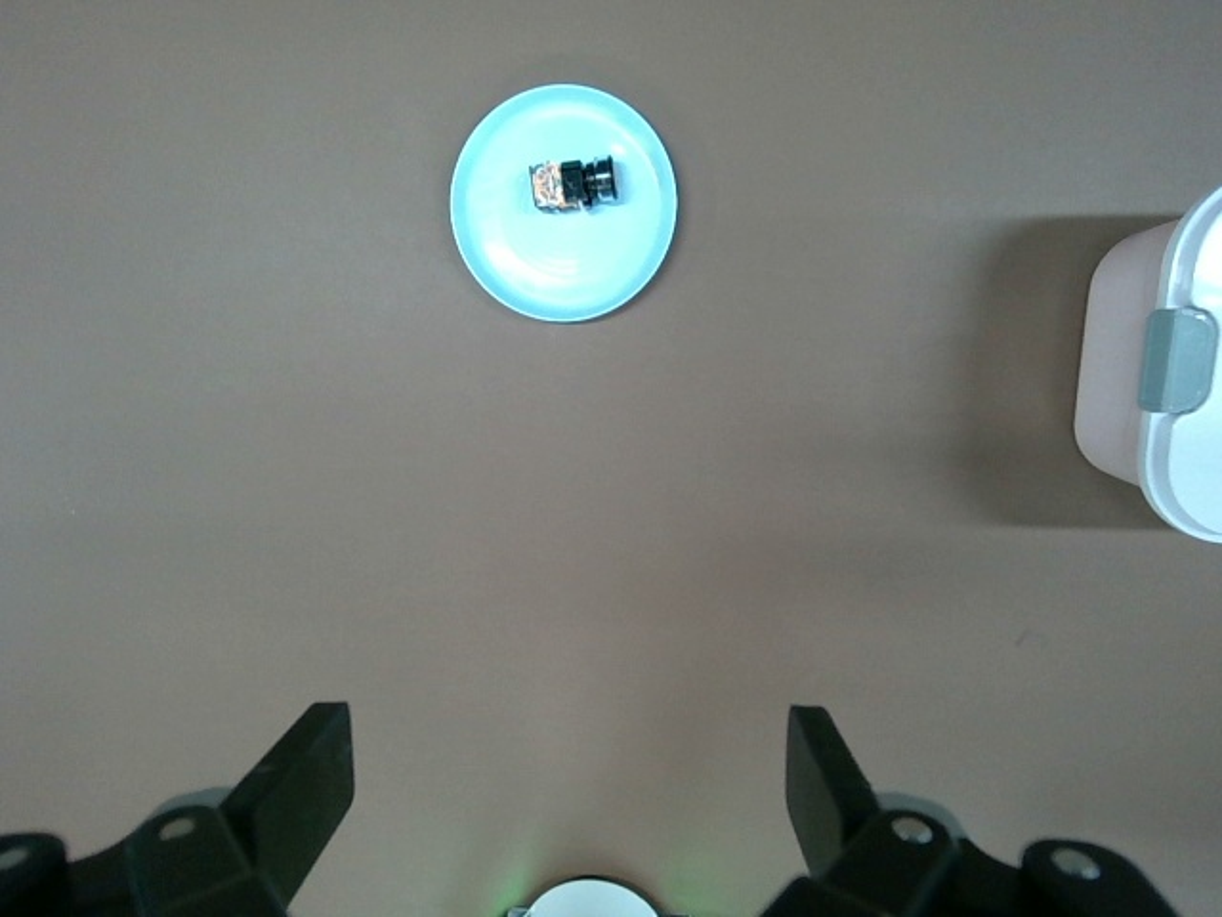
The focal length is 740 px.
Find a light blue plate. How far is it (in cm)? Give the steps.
Pixel: (554, 270)
Edge pixels: (564, 85), (564, 323)
Apparent span = 323 - 85 = 238 px
Real span ≈ 18.8 cm
Distance from the camera = focal length × real span / apparent span = 740 × 18.8 / 238 = 58.5 cm
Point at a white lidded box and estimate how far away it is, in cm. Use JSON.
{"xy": [1163, 383], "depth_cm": 46.4}
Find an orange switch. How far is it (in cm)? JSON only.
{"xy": [575, 182], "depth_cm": 59.0}
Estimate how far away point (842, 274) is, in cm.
61.3
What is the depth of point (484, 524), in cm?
66.9
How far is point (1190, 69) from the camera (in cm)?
57.1
